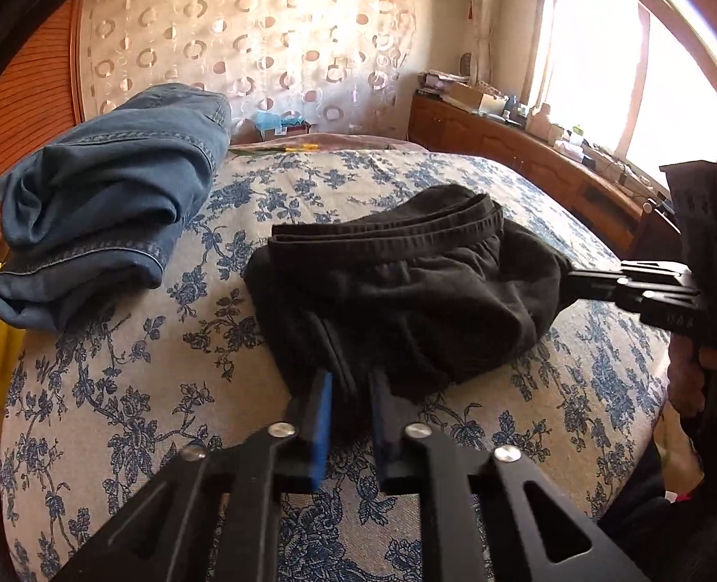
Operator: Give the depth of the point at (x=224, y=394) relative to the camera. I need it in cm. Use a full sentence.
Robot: The point at (x=224, y=394) lies at roughly 12.8 cm from the camera.
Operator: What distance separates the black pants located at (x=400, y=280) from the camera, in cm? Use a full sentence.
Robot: The camera sees the black pants located at (x=400, y=280) at a depth of 14.5 cm.
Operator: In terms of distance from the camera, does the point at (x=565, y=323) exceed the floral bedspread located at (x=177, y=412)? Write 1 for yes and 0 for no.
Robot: 1
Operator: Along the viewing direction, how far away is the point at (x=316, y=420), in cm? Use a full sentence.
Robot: The point at (x=316, y=420) appears at a camera distance of 7.9 cm.
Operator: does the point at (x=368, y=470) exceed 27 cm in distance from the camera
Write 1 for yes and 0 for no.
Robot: 0
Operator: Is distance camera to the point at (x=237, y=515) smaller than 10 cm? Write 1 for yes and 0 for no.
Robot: 1
